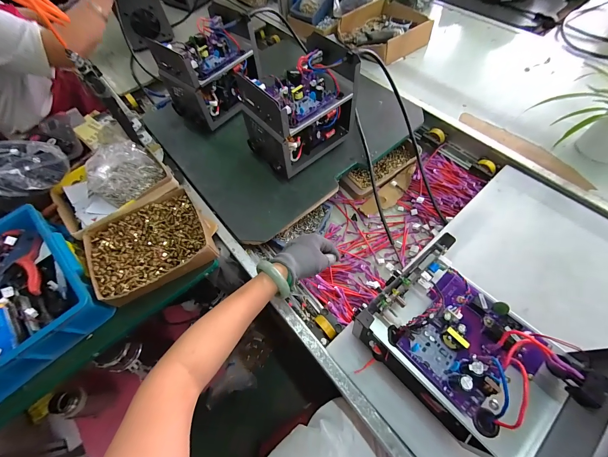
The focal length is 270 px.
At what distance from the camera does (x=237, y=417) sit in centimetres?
101.1

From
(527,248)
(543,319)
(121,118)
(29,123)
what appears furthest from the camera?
(29,123)

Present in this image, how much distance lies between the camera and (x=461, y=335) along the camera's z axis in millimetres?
305

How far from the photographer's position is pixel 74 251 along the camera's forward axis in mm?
508

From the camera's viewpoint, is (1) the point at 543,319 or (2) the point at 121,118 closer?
(1) the point at 543,319

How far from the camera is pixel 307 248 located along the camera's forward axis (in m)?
0.449

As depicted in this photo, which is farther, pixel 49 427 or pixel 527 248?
pixel 49 427

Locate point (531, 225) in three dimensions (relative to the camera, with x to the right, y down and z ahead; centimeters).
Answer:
(46.1, -0.6, 53.8)

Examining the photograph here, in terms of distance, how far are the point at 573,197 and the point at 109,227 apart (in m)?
0.952

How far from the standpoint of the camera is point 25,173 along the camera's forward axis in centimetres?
53.3

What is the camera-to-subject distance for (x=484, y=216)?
0.552 metres

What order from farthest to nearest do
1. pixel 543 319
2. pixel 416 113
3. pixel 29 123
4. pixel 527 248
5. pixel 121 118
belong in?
pixel 29 123, pixel 416 113, pixel 121 118, pixel 527 248, pixel 543 319

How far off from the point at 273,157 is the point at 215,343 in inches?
15.97

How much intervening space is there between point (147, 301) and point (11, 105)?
84.3cm

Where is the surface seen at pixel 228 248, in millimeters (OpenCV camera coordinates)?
(-160, 42, 563)

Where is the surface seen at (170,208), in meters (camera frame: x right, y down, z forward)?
(-0.280, -0.042, 0.558)

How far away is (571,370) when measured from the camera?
0.266m

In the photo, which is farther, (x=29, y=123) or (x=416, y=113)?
(x=29, y=123)

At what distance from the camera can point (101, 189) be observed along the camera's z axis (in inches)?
21.60

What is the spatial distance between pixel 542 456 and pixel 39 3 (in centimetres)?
103.1

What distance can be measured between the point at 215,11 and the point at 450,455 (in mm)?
995

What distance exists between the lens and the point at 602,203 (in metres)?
0.542

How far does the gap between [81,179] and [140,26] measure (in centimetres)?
62.7
